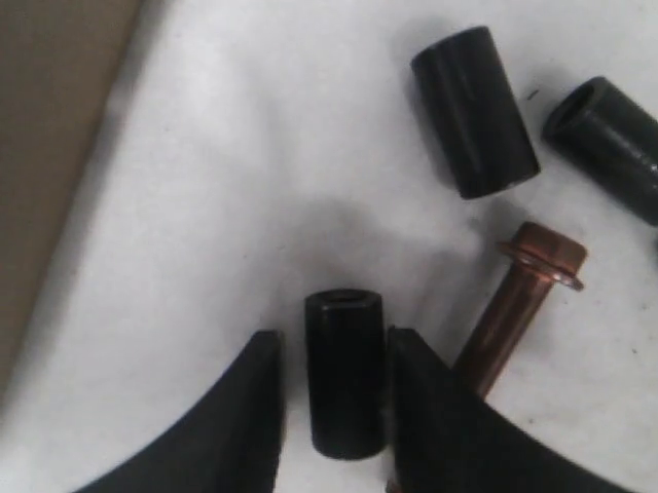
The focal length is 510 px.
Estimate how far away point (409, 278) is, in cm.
12.8
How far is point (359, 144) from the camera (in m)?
0.12
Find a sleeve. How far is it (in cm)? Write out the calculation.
Pixel: (343, 391)
Endpoints: (308, 376), (385, 372)
Span in pixels = √((385 - 308)² + (376 - 372)²) = 77 px
True span ≈ 1.7 cm
Distance from the camera = focal length × true span / span in pixels = 510 × 1.7 / 77 = 11.3 cm
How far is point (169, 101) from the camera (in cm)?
12.0
